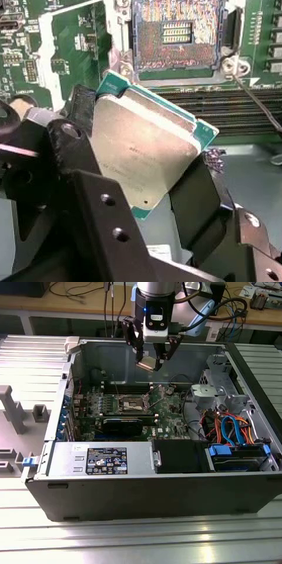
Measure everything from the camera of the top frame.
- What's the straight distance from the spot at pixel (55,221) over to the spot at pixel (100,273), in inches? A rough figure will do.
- Approx. 1 in.
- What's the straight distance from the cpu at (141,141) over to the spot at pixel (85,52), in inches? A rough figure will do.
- Approx. 6 in.
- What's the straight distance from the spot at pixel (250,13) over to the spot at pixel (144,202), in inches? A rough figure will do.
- Approx. 7 in.
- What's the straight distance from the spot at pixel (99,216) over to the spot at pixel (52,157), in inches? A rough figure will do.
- Approx. 1 in.
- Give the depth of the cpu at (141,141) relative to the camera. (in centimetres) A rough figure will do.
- Approx. 14 cm.
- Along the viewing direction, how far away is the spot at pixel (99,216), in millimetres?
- Approx. 81 mm.
